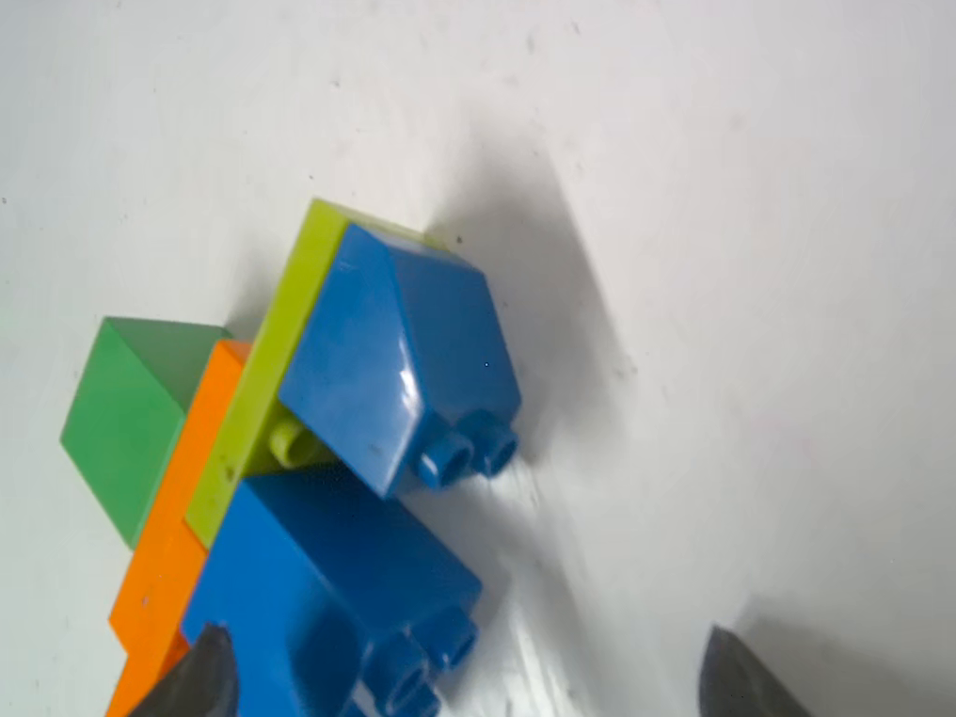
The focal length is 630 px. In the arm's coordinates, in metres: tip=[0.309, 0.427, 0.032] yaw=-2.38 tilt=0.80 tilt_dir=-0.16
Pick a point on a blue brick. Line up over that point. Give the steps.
Blue brick: pixel (328, 596)
Spot straight below the gripper: (527, 623)
Offset right in the image ~ -0.018 m
Offset up in the image ~ 0.009 m
Image right, in the arm's axes = (cos(yaw), sin(yaw)) = (cos(-2.38), sin(-2.38)) = (-0.724, -0.690)
Image up, in the arm's axes = (-sin(yaw), cos(yaw)) = (0.690, -0.724)
Move = offset right * image right + offset up * image up = -0.018 * (-0.724, -0.690) + 0.009 * (0.690, -0.724) = (0.019, 0.006) m
Goal = tip + move = (0.309, 0.427) + (0.019, 0.006) = (0.328, 0.433) m
Distance to move = sqrt(0.019**2 + 0.006**2) = 0.01992 m
Lined up to begin with (within 0.02 m)? 0.01992 < 0.02, so yes
